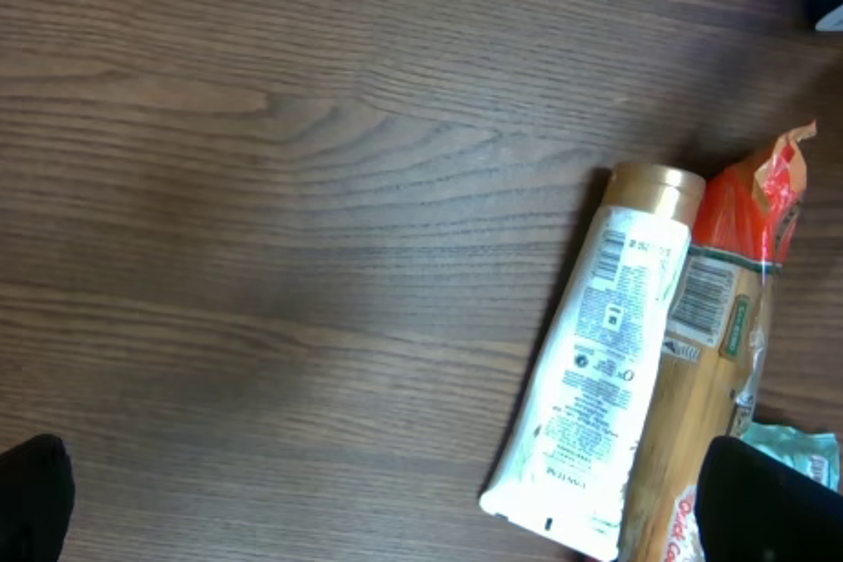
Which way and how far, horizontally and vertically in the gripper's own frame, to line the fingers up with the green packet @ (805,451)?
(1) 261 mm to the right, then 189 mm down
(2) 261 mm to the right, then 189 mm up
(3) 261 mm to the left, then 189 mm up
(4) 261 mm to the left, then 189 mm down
1
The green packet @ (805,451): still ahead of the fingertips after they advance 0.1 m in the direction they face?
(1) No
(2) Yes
2
